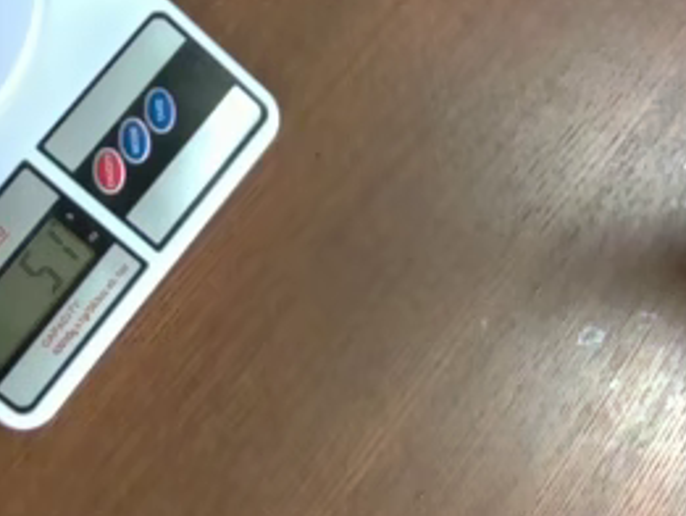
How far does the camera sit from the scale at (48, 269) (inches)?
11.0 in
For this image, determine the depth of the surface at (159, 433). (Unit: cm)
29.9 cm
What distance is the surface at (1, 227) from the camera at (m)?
0.273 m
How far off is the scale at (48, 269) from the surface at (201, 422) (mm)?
78 mm
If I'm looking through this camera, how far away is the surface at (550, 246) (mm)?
364 mm
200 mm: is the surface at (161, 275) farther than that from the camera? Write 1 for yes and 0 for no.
1
